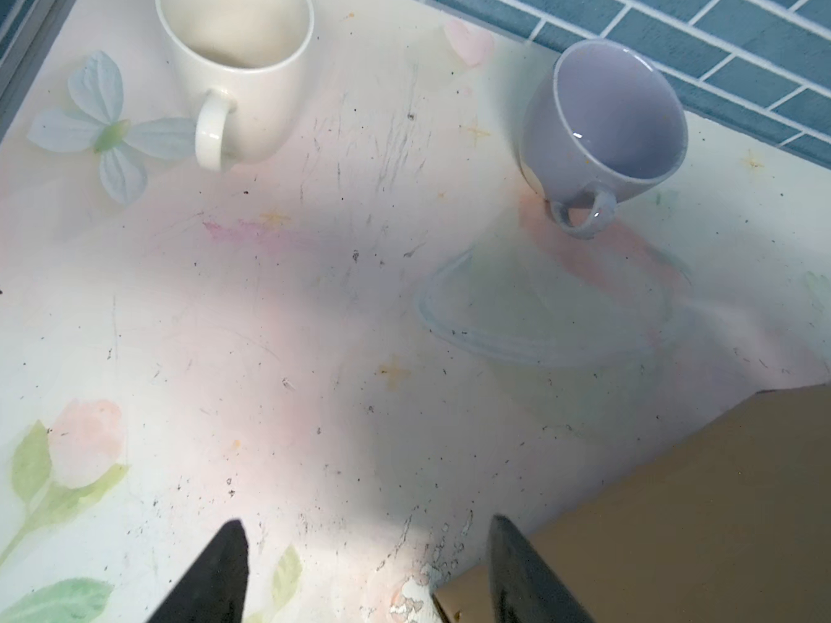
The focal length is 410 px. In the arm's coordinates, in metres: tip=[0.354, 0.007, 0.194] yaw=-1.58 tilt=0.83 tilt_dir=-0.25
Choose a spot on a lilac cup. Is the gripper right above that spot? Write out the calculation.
Lilac cup: pixel (614, 128)
Going straight down, the gripper lands at: (285, 482)
Error right in the picture ≈ 0.268 m
Error up in the picture ≈ 0.263 m
Picture right, in the arm's axes = (cos(yaw), sin(yaw)) = (cos(-1.58), sin(-1.58)) = (-0.009, -1.000)
Picture up, in the arm's axes = (-sin(yaw), cos(yaw)) = (1.000, -0.009)
Move = error right × picture right + error up × picture up = 0.268 × (-0.009, -1.000) + 0.263 × (1.000, -0.009) = (0.261, -0.270) m
Goal = tip + move = (0.354, 0.007) + (0.261, -0.270) = (0.615, -0.263) m
Length of the move = √(0.261² + (-0.270)²) = 0.376 m
Lined up (within 0.02 m)? 0.376 ≥ 0.02, so no
